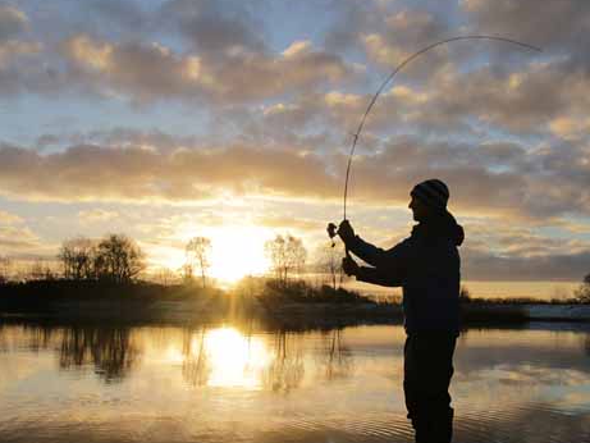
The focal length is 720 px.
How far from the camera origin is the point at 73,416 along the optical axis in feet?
39.7

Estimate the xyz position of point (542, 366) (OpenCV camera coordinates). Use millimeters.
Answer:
(8064, 4778, 22709)

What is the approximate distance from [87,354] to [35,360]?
3.55m

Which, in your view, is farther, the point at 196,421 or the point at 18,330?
the point at 18,330

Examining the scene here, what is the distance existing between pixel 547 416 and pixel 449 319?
6626 mm

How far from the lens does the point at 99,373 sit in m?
19.5

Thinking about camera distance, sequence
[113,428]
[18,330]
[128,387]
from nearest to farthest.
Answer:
[113,428] < [128,387] < [18,330]

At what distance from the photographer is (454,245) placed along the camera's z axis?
294 inches

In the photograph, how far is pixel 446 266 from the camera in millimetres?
7250

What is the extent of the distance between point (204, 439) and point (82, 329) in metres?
38.9

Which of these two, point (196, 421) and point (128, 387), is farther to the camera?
point (128, 387)

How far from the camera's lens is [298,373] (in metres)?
20.2

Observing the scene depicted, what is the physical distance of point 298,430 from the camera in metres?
11.0

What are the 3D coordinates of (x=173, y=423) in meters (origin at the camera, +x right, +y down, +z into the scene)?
(-1.96, 3.32, 11.69)

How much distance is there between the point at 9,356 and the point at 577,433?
62.5 ft

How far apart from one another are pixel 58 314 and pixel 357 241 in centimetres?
7793

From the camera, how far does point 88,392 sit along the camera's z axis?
15324 millimetres

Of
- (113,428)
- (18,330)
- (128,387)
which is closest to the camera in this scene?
(113,428)

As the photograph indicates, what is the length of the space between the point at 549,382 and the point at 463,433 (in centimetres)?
832

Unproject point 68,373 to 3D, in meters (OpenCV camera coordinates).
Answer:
(-5.99, 4.10, 19.32)

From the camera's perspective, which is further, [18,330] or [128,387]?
[18,330]

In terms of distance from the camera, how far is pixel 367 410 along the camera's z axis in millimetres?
13148

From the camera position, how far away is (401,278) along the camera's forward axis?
23.8 ft
